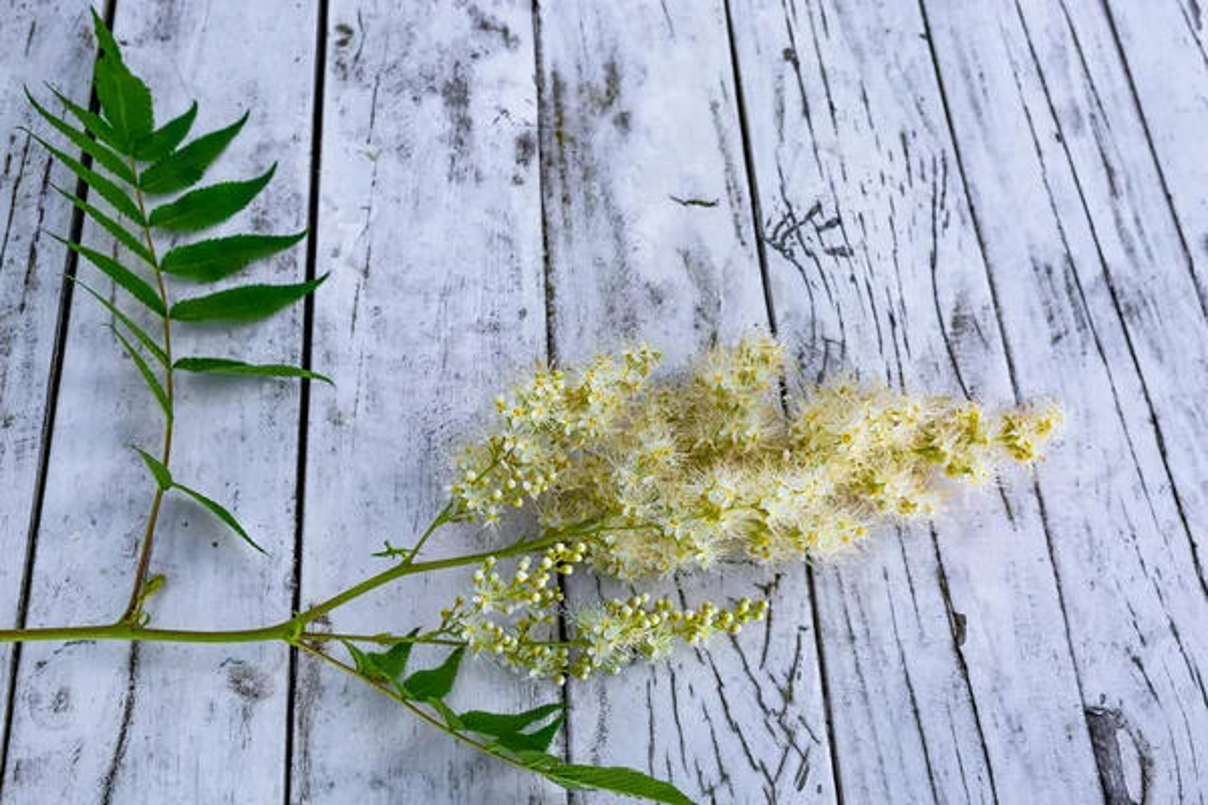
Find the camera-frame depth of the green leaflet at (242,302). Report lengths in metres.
0.670 meters
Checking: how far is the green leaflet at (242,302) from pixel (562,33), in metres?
0.168 meters
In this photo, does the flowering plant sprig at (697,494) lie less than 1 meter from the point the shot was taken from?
yes
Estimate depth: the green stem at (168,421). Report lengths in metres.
0.632 meters
